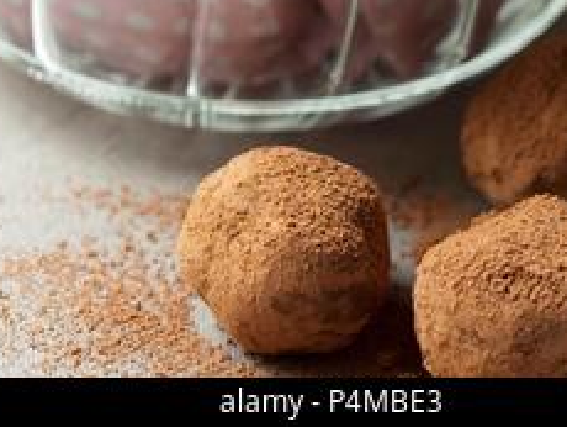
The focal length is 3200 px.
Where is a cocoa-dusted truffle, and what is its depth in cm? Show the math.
Location: (287, 250)
Edge pixels: (203, 181), (368, 319)
Apparent span = √((368 - 203)² + (319 - 181)²) = 215 px
Real span ≈ 2.8 cm
Distance from the camera = focal length × real span / apparent span = 3200 × 2.8 / 215 = 41.7 cm
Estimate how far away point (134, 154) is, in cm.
45.6
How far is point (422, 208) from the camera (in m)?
0.45
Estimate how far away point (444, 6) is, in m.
0.46
